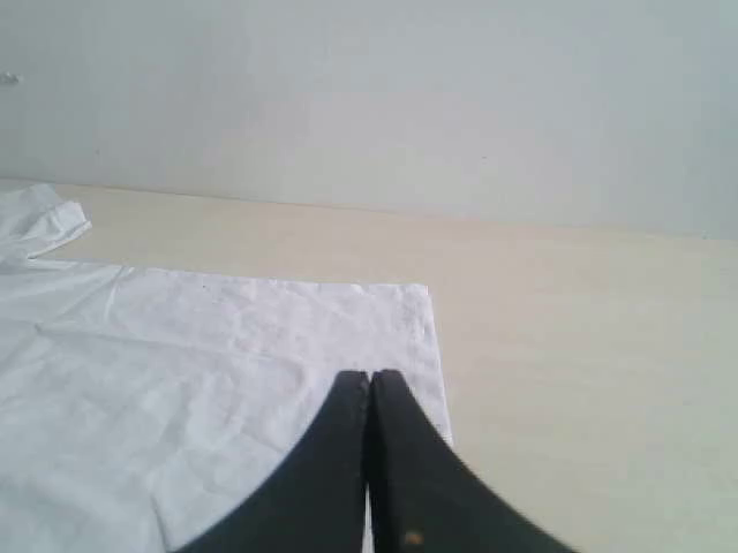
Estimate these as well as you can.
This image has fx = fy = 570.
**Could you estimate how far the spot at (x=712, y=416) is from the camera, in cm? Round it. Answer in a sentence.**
The range from the camera to the spot at (x=712, y=416) is 43 cm.

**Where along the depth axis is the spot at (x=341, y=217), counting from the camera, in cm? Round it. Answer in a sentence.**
By my estimate, the spot at (x=341, y=217) is 69 cm from the camera.

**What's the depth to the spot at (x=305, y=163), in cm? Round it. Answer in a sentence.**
The distance between the lens and the spot at (x=305, y=163) is 69 cm.

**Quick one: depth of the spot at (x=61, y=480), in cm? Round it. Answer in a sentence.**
The spot at (x=61, y=480) has a depth from the camera of 34 cm.

